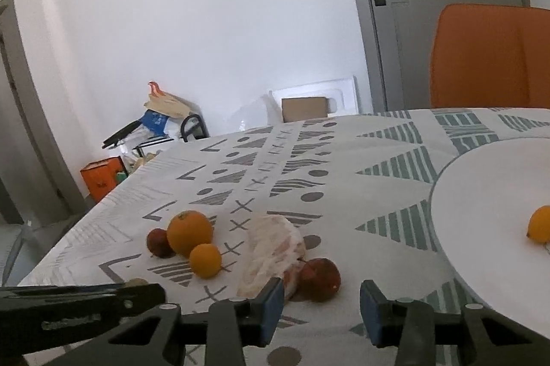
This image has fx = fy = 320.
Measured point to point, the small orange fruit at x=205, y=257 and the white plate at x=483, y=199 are eight inches apart.
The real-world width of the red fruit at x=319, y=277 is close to one inch.
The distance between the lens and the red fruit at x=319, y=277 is seven inches.
